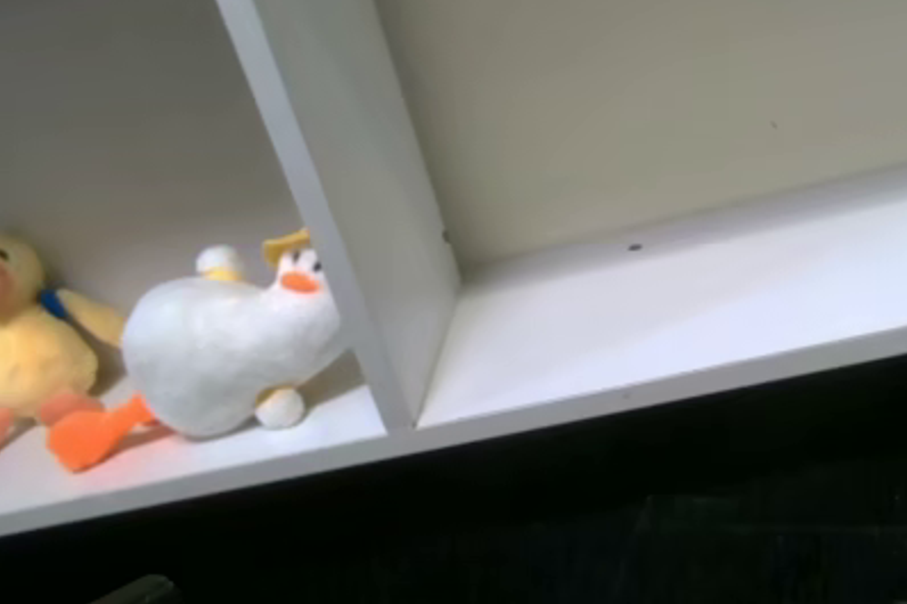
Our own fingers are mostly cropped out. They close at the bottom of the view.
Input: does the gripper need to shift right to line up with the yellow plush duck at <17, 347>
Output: no
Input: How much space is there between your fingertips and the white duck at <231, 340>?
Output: about 27.8 centimeters
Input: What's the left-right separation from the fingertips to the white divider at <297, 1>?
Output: 10.2 centimeters to the left
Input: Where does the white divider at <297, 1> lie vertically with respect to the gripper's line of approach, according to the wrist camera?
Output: 6.3 centimeters up
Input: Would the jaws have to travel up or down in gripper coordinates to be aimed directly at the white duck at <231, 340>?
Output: down
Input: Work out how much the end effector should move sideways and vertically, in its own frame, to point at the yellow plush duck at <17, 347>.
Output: 29.9 centimeters to the left, then 11.1 centimeters down
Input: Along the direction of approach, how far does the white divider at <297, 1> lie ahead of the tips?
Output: about 25.1 centimeters
